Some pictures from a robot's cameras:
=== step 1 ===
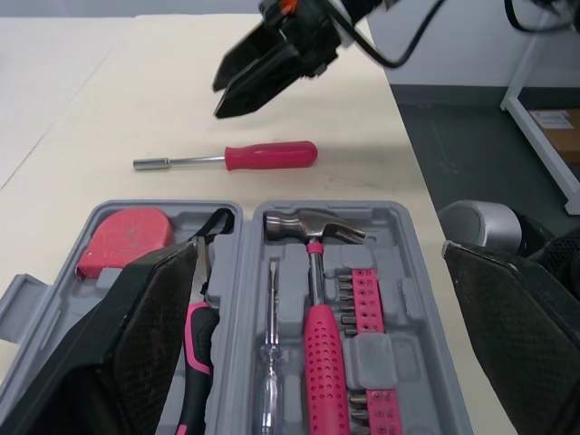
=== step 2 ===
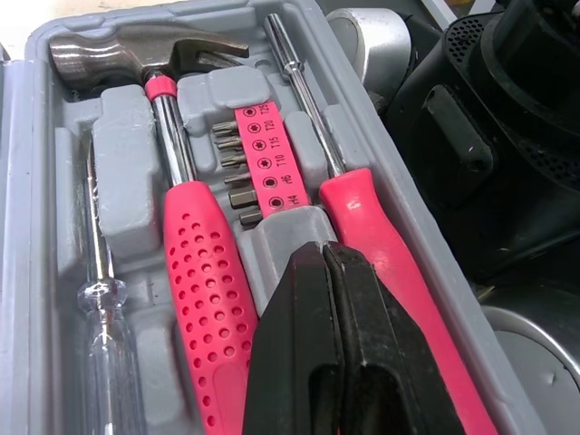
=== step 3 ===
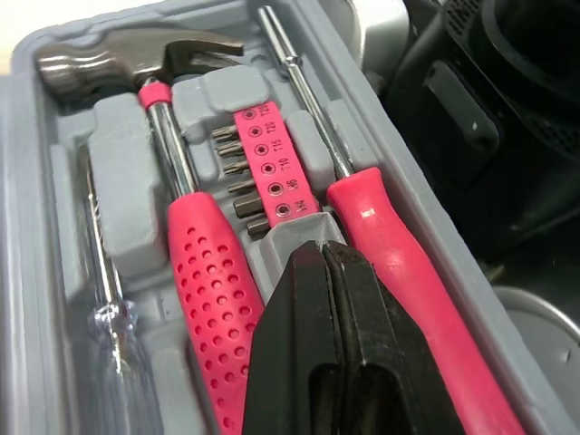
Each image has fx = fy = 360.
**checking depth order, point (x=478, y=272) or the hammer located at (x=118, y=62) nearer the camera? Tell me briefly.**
That would be point (x=478, y=272).

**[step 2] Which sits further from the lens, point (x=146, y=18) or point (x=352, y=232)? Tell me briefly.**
I'd go with point (x=146, y=18).

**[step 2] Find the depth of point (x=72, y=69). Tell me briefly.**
Around 12.8 cm.

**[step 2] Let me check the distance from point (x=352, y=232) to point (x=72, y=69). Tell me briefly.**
Around 11.7 cm, point to point.

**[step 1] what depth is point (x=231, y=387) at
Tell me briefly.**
It's 18.9 cm away.

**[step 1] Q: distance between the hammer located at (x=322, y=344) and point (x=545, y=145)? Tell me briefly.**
Best guess: 141.4 cm.

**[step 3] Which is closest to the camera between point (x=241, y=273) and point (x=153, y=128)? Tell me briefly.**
Point (x=241, y=273), it seems.

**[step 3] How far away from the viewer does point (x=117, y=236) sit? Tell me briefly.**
Approximately 10.0 cm.

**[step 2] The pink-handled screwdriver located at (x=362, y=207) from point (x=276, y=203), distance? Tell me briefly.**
Close to 2.7 cm.

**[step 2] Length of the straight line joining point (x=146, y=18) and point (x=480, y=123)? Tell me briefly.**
It's about 14.2 cm.

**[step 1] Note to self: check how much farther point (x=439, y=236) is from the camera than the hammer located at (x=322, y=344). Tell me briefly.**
That's about 7.4 cm.

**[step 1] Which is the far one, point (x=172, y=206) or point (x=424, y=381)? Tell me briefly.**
Point (x=172, y=206) is deeper.

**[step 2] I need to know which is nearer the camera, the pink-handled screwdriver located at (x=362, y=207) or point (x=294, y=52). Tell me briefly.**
It's the pink-handled screwdriver located at (x=362, y=207).

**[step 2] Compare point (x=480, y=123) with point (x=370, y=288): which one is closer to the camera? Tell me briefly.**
It looks like point (x=370, y=288) is nearer.

